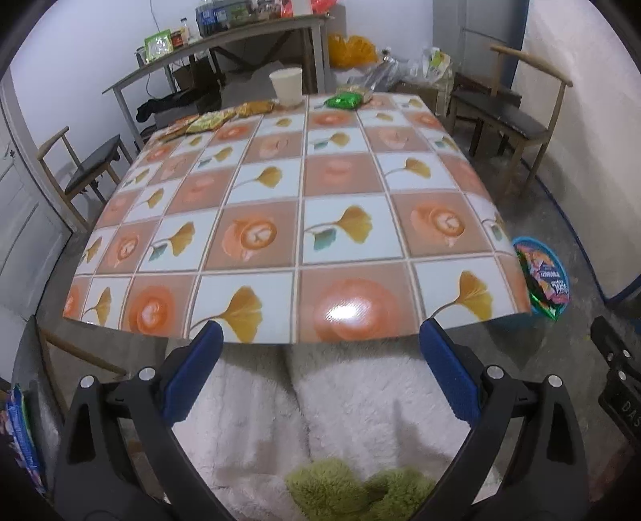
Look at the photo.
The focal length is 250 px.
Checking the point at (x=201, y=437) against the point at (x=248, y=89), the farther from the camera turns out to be the point at (x=248, y=89).
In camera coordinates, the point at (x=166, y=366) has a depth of 7 centimeters.
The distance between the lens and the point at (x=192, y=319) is 19 centimeters.
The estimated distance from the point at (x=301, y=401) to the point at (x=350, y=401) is 5 centimeters.
